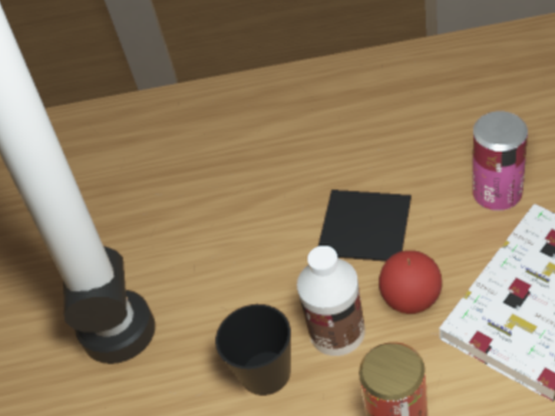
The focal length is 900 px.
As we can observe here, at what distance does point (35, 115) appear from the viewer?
0.826m

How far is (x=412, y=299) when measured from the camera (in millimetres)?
1017

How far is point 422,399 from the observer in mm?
895

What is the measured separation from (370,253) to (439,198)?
12.6 cm

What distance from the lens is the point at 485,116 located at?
1.082m

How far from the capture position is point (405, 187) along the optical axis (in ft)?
3.906

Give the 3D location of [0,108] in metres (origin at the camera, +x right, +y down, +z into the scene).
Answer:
(-0.229, -0.084, 0.802)

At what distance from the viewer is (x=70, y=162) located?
131.5 centimetres

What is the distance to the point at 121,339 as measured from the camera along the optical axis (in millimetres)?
1066

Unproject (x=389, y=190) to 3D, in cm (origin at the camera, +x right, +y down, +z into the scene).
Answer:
(14.8, -2.4, 119.2)

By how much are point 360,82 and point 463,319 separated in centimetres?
45.3

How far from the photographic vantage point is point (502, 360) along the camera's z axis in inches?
38.42

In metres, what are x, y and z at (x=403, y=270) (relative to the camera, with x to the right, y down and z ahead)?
(0.144, 0.071, 1.021)

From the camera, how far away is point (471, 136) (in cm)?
123.0
